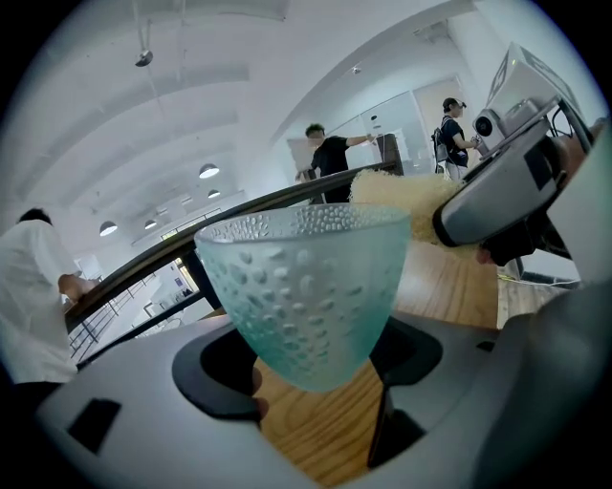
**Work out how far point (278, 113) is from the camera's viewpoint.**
about 182.9 centimetres

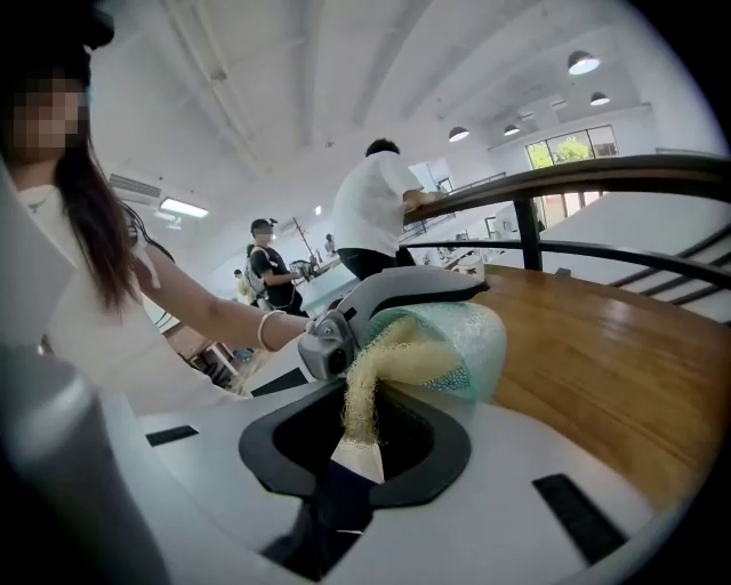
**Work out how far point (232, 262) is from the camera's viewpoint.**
about 361.3 centimetres

